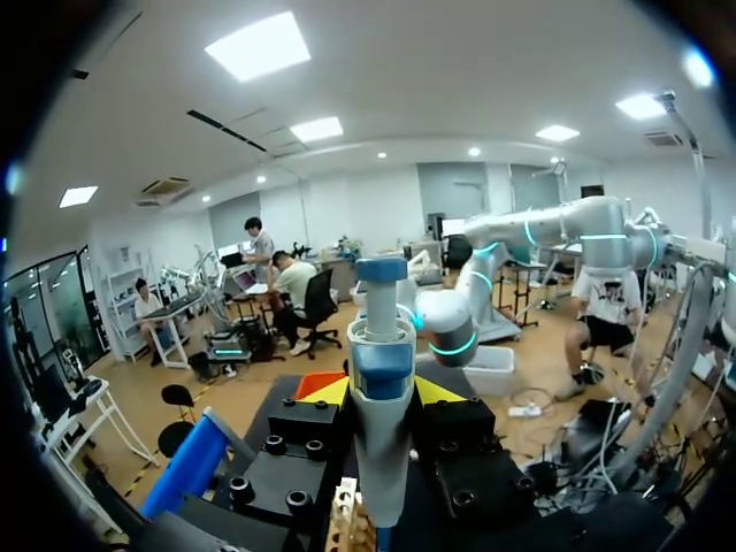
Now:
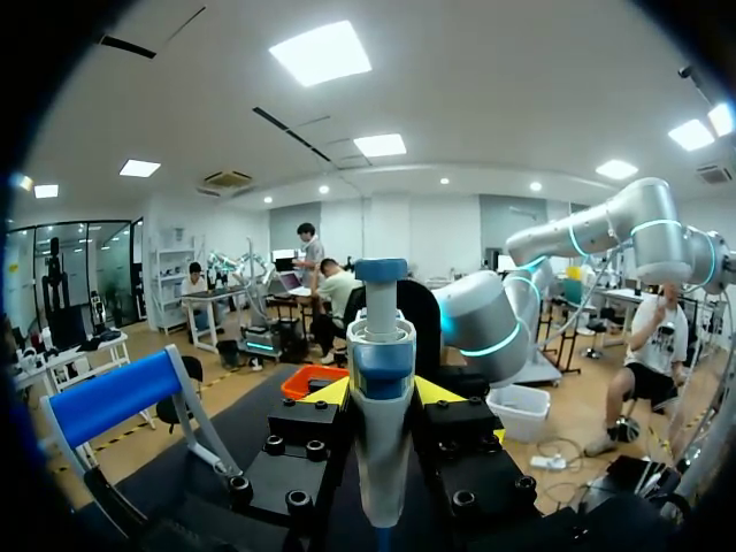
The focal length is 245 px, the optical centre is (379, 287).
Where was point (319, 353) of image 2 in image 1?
[286, 346]
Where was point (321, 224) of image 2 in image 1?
[262, 214]
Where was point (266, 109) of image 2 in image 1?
[201, 111]
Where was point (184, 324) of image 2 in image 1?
[148, 346]
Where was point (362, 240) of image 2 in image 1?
[305, 224]
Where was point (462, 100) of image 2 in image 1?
[402, 80]
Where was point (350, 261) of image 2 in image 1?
[296, 247]
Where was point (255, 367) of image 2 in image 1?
[230, 374]
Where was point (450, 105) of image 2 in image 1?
[388, 85]
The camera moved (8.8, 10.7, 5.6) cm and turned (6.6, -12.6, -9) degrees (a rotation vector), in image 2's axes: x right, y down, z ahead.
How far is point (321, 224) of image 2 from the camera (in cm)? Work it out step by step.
Match in image 1: (262, 214)
Lens distortion: too large to triangulate
Estimated depth ~ 569.8 cm
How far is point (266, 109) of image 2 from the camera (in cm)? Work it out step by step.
Match in image 1: (201, 111)
Lens distortion: too large to triangulate
Estimated depth ~ 168.0 cm
